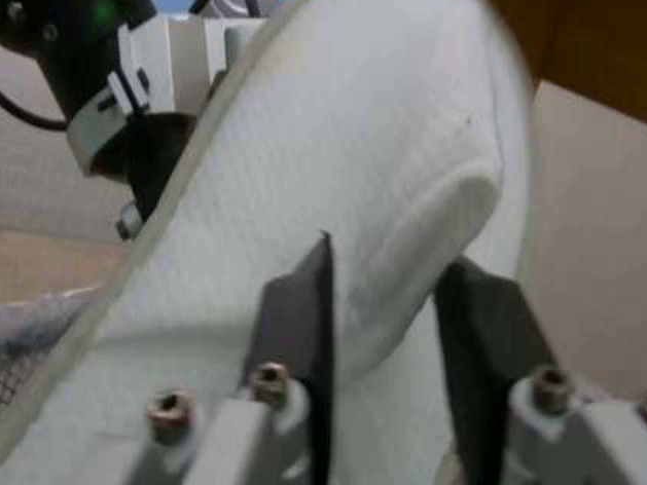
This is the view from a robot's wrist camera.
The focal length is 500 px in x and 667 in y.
Does the spot at pixel 167,95 lie farther from the camera than the spot at pixel 44,214?
Answer:
Nope.
Need depth of the spot at pixel 610,221 from the camera. [millimeters] Leave out the unit.
Answer:
948
Which is closer: the spot at pixel 624,355, the spot at pixel 171,80?
Answer:
spot at pixel 171,80
Does the gap between the lens and the spot at pixel 129,8 exceed 300 millimetres?
Answer:
Nope.
Compute the depth of the spot at pixel 63,203 in camera coordinates. [millimeters] Leave out the unit.
Answer:
1004
What is the direct line distance between the spot at pixel 129,8 and the spot at pixel 167,95? [millimeters] Leave out the unit.
Answer:
28
I'm wondering how far the spot at pixel 44,214 is from the spot at pixel 610,221. [millimeters] Leave out the unit.
Answer:
1072
distance from the spot at pixel 63,203 to the spot at pixel 171,80? [millimeters] Leave out the unit.
Answer:
946
